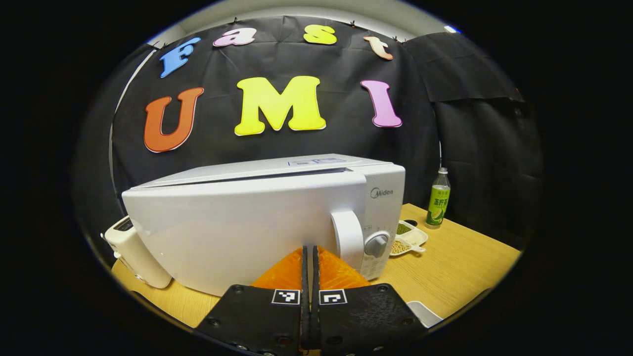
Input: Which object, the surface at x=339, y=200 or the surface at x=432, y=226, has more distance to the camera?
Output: the surface at x=432, y=226
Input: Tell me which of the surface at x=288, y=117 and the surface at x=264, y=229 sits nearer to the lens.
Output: the surface at x=264, y=229
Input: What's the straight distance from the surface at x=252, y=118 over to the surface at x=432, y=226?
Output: about 71.9 cm
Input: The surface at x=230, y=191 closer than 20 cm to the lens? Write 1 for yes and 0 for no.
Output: 1
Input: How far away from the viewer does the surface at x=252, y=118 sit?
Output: about 50.1 cm
